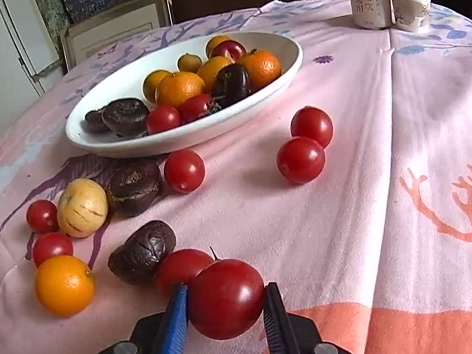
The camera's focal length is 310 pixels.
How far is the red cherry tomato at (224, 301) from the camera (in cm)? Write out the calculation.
Physical span ≈ 3.2 cm
Opposite edges: (224, 339), (226, 259)
Span in pixels = √((226 - 224)² + (339 - 259)²) = 80 px
Depth = focal length × physical span / span in pixels = 310 × 3.2 / 80 = 12.4 cm
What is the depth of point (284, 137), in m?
0.232
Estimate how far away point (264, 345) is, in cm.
12.9
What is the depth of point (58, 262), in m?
0.159
